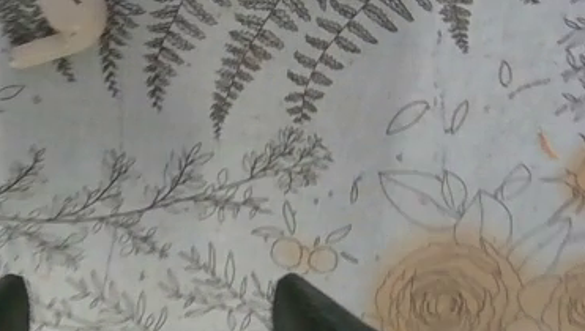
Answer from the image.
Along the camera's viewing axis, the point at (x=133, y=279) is 7.8 in out.
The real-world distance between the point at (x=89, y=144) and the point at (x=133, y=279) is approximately 1.7 in.
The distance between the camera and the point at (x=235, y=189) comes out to 7.6 in.
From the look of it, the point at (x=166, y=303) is 7.9 in from the camera.
